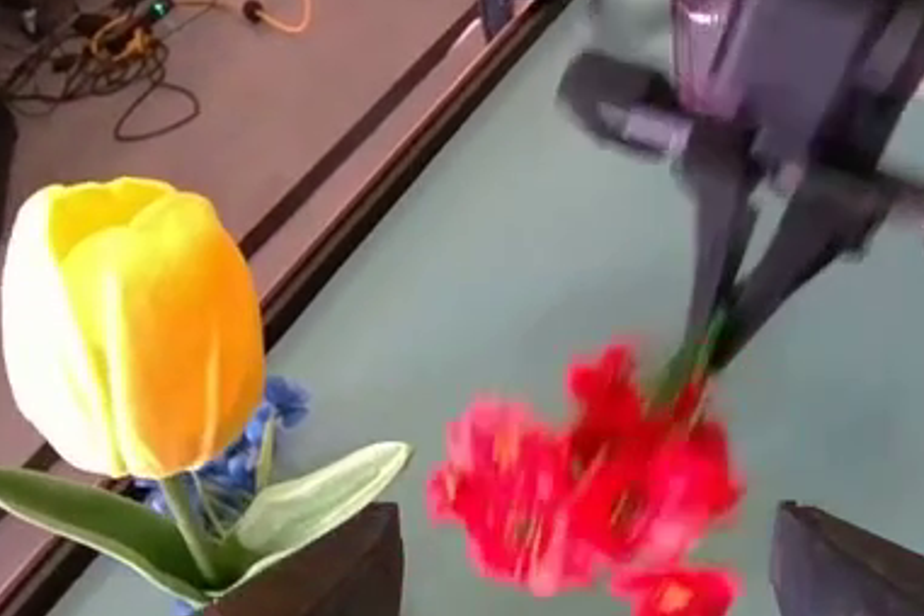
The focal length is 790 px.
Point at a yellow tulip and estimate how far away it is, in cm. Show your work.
Pixel: (134, 355)
Edge pixels: (125, 180), (139, 475)
Apparent span = sqrt((139 - 125)^2 + (475 - 180)^2) = 295 px
True span ≈ 4.1 cm
Distance = focal length * true span / apparent span = 790 * 4.1 / 295 = 11.0 cm
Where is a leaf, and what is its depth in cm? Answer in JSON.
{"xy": [73, 510], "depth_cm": 15.8}
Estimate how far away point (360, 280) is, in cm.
53.0
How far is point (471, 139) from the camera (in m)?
0.584
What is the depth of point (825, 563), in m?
0.091
